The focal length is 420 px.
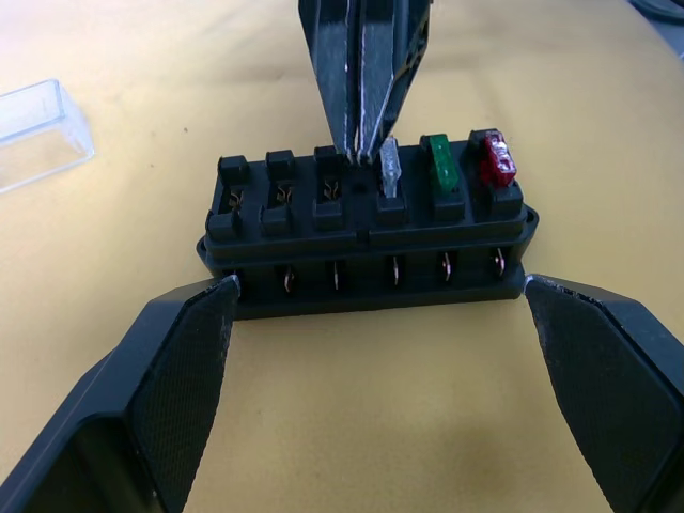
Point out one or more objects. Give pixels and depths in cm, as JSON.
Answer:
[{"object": "whitish fuse", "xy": [389, 170], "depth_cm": 11.7}, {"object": "green fuse", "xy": [439, 166], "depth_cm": 11.4}, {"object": "red fuse", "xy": [496, 159], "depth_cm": 11.1}]

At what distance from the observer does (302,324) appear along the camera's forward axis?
0.413 ft

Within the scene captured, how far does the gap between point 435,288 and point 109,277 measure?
0.353 feet

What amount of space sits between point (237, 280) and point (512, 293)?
7.8 cm

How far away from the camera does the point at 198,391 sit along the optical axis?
0.076 m

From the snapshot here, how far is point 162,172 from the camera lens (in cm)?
17.1

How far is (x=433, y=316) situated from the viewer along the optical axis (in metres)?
0.123

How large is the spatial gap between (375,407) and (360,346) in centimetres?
1.8

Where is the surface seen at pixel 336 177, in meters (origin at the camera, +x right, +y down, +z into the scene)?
(0.000, -0.023, 0.126)

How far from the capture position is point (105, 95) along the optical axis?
21.1cm

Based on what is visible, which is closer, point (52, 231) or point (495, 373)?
point (495, 373)

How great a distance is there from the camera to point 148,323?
0.070m

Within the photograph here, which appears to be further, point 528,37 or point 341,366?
point 528,37

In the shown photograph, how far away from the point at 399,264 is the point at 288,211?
3.4cm

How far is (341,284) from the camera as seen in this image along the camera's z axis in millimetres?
124

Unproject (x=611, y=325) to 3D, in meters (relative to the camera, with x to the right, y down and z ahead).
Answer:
(0.046, 0.012, 0.069)

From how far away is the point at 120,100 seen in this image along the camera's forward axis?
0.206m

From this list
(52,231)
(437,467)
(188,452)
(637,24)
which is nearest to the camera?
(188,452)
